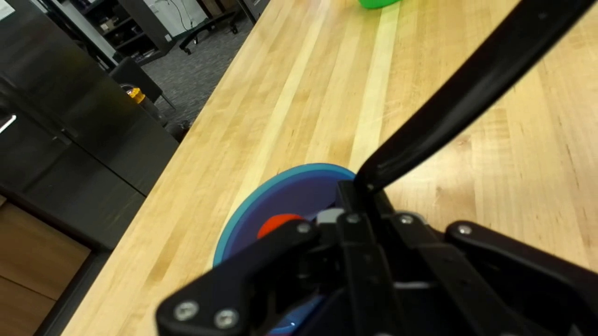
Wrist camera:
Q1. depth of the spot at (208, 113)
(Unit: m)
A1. roughly 0.575 m

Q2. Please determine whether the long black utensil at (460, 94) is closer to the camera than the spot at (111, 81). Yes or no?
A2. yes

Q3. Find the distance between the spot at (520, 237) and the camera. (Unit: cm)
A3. roughly 21.2 cm

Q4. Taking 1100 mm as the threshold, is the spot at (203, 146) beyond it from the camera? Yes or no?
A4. no

